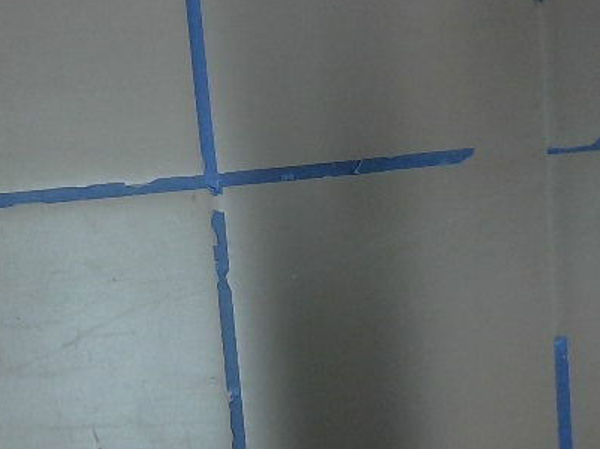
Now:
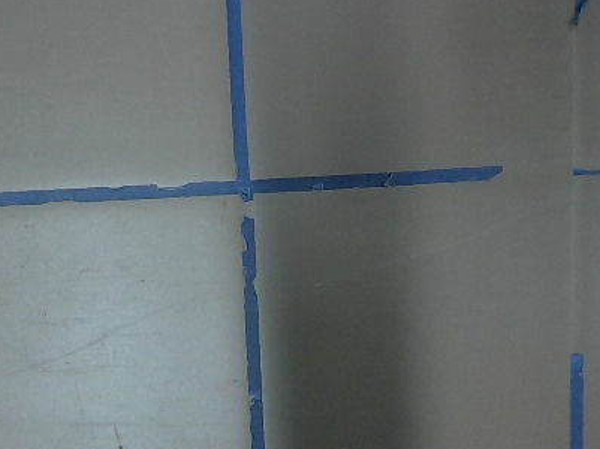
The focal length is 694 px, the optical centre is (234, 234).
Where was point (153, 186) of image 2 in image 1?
[120, 184]
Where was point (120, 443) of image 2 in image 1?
[99, 445]
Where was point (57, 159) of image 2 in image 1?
[23, 160]
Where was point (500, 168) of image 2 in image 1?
[471, 150]
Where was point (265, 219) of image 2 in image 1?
[235, 212]
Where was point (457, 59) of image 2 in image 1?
[421, 41]
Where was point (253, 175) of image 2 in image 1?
[221, 168]
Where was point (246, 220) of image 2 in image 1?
[216, 214]
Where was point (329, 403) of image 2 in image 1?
[310, 396]
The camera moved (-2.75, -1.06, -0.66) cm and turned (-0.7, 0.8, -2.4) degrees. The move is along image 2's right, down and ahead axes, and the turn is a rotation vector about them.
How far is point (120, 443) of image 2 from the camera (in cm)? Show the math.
Same point in image 1: (99, 445)
Lens distortion: small
With the camera's turn undone = (99, 445) rotated by (0.7, -0.8, 2.4) degrees = (81, 430)
Disparity in x = 81 - 120 = -39 px
Pixels from centre = 81 - 234 = -153 px
Depth = (focal length × move right - pixels from centre × move ahead) / disparity = (694 × (-2.75) - (-153) × (-0.66)) / (-39) = (-1908.5 - 100.98) / (-39) = -2009.48 / (-39) = 51.5 cm
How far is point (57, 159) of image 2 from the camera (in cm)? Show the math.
Same point in image 1: (23, 160)
Lens distortion: small
With the camera's turn undone = (23, 160) rotated by (0.7, -0.8, 2.4) degrees = (16, 142)
Disparity in x = 16 - 57 = -41 px
Pixels from centre = 16 - 234 = -218 px
Depth = (focal length × move right - pixels from centre × move ahead) / disparity = (694 × (-2.75) - (-218) × (-0.66)) / (-41) = (-1908.5 - 143.88) / (-41) = -2052.38 / (-41) = 50.1 cm
